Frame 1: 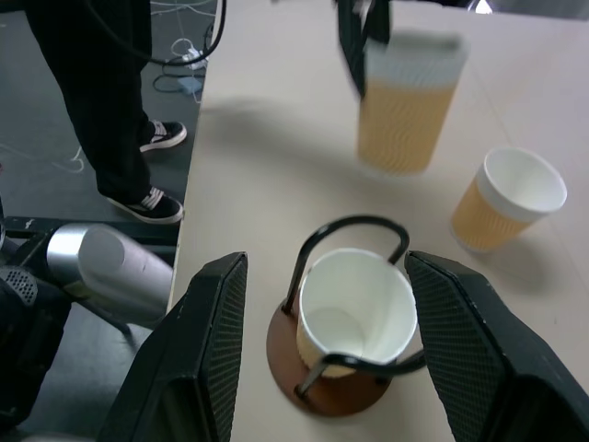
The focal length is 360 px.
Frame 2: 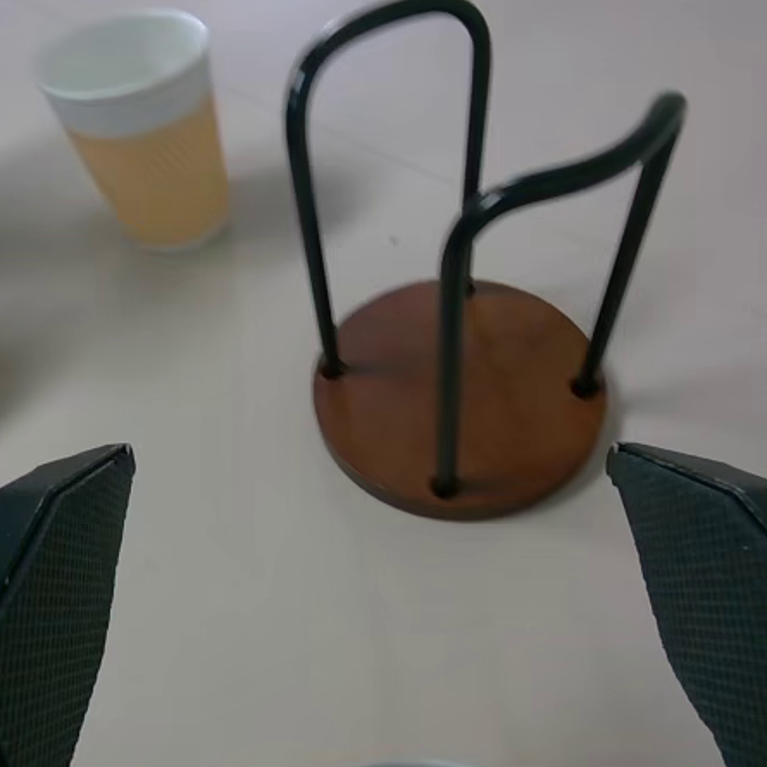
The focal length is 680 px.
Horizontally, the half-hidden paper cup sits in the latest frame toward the left.
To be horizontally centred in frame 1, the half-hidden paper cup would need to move left.
